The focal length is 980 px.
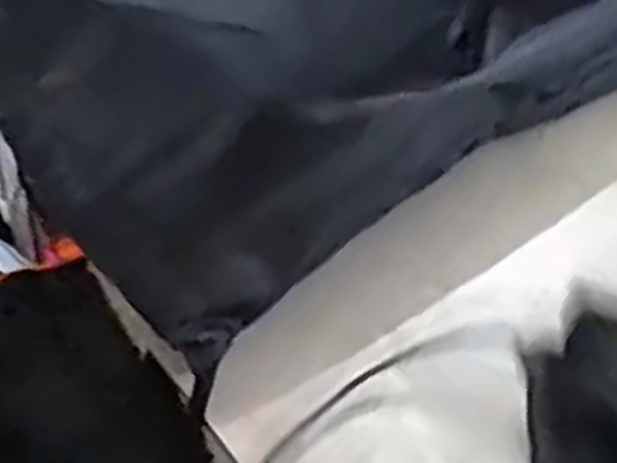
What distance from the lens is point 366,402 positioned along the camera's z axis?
1.388ft

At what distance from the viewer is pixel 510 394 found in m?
0.404

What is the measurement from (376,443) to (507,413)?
56mm

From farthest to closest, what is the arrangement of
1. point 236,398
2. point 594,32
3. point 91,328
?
point 91,328 → point 594,32 → point 236,398

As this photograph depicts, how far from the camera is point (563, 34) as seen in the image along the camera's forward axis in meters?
0.472

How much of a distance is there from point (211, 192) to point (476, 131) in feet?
0.428

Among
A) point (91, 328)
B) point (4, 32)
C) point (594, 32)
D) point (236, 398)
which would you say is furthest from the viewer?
point (91, 328)

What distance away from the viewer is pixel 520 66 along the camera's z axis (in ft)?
1.531

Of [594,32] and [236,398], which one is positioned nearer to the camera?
[236,398]

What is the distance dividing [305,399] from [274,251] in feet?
0.221

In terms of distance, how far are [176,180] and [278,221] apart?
0.072 meters

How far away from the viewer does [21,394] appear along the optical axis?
0.948 m

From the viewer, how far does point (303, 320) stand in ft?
1.458

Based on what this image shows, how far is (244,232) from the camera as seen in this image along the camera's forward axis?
1.484ft

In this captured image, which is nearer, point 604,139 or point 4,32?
point 604,139

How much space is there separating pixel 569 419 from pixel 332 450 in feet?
0.325

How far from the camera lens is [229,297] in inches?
17.30

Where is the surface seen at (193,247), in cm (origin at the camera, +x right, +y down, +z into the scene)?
(-5.1, 0.7, 45.8)

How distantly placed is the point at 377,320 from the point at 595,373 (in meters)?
0.106

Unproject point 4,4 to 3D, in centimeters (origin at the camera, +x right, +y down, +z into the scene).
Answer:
(-16.2, -12.3, 55.6)

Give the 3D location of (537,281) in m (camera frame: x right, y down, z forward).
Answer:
(0.110, 0.024, 0.463)

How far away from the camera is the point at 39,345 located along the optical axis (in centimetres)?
96.8
